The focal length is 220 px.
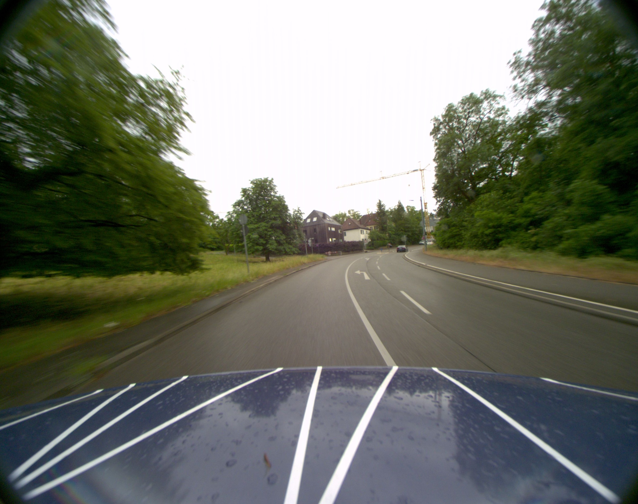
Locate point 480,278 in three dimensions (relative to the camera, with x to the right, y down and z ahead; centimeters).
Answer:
(736, 112, 1031)

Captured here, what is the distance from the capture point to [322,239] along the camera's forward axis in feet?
179

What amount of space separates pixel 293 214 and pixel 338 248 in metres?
15.8

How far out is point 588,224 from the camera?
35.4 ft

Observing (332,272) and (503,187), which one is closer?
(332,272)

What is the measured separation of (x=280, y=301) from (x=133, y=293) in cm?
881

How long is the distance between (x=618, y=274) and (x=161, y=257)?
16.2 metres

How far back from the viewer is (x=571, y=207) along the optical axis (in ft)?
40.9

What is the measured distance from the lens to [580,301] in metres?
5.84

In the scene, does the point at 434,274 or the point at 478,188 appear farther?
the point at 478,188

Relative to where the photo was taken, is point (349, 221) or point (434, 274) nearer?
point (434, 274)

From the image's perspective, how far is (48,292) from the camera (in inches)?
422

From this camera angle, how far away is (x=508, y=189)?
23.4 metres

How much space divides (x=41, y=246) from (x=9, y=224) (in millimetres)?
642

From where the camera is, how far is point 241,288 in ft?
33.9

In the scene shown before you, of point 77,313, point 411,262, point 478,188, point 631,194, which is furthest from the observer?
point 478,188

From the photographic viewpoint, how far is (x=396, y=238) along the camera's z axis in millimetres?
78394

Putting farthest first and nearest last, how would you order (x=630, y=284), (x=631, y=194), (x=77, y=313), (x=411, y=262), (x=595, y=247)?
(x=411, y=262), (x=631, y=194), (x=595, y=247), (x=77, y=313), (x=630, y=284)

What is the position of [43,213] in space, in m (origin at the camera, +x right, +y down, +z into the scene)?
(-7.35, -1.08, 5.96)

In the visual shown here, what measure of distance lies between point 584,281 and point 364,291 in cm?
741

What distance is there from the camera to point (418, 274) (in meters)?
13.7

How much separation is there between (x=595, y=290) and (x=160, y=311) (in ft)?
41.1

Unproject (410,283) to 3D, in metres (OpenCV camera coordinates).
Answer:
(4.34, 1.37, 10.74)
